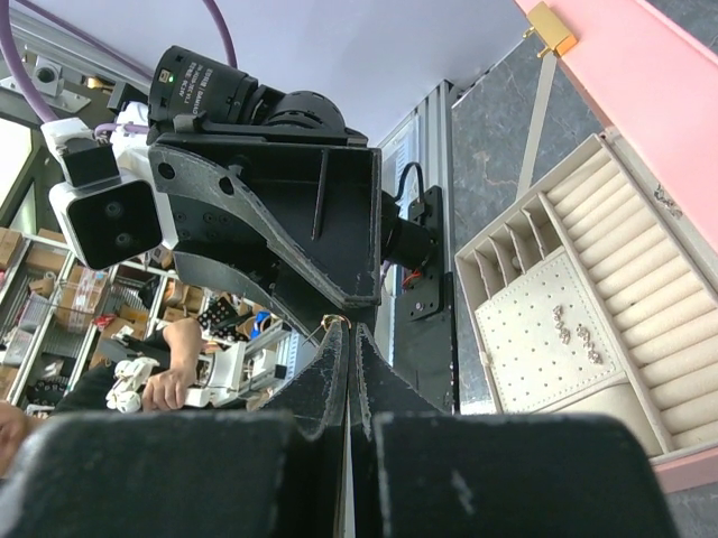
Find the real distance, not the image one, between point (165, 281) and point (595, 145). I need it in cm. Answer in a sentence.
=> The real-world distance between point (165, 281) and point (595, 145) is approximately 374.8 centimeters.
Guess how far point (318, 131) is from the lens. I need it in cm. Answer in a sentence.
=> Along the camera's viewing axis, point (318, 131) is 20.5 centimeters out.
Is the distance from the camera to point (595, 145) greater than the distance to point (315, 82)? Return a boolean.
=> False
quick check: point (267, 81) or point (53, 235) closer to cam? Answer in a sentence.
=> In the comparison between point (267, 81) and point (53, 235), the closer to the camera is point (267, 81).
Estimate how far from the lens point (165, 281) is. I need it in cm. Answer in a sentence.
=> The depth at point (165, 281) is 363.1 centimeters.
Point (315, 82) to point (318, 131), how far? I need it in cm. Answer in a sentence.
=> The Euclidean distance from point (315, 82) to point (318, 131) measures 61.3 centimeters.
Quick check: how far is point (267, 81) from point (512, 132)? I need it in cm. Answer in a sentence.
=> From point (267, 81) to point (512, 132) it is 44.1 centimeters.
